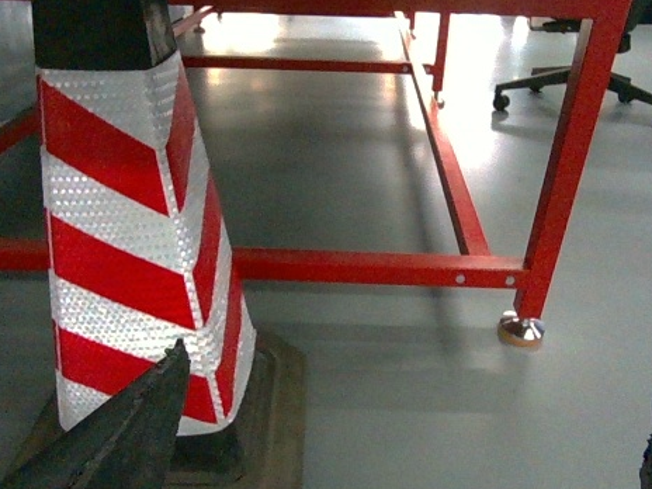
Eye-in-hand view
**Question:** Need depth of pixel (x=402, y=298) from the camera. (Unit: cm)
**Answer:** roughly 106.2 centimeters

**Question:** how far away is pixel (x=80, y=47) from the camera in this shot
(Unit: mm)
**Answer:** roughly 488 millimeters

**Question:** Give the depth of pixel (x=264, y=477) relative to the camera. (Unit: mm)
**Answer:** roughly 699 millimeters

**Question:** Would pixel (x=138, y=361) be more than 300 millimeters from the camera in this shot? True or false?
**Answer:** true

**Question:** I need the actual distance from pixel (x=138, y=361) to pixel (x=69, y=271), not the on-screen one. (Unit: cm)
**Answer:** roughly 12.2 centimeters

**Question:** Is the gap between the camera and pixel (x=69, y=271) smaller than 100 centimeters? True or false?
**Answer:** true

